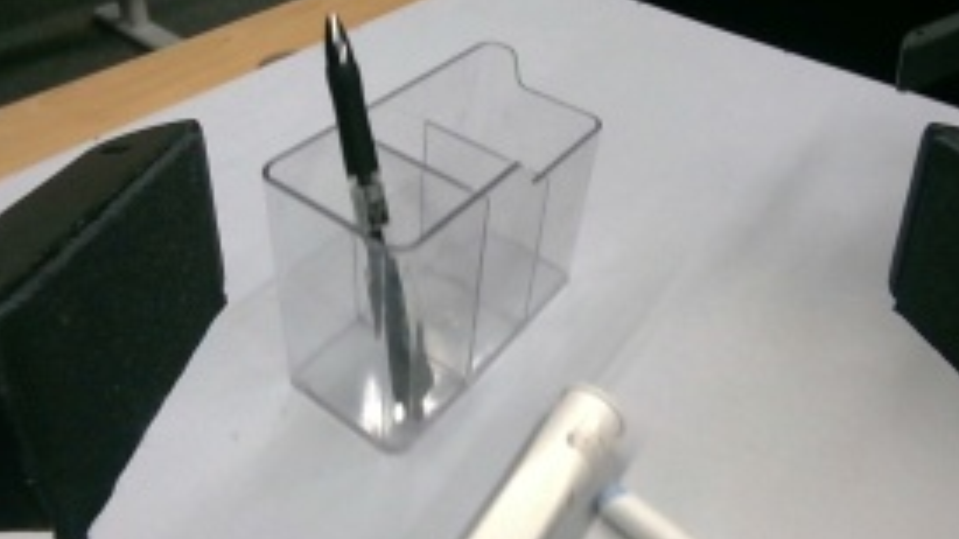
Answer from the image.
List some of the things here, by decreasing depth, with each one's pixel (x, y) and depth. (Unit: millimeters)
clear plastic pen holder: [484, 176]; 302 mm
black pen: [411, 376]; 257 mm

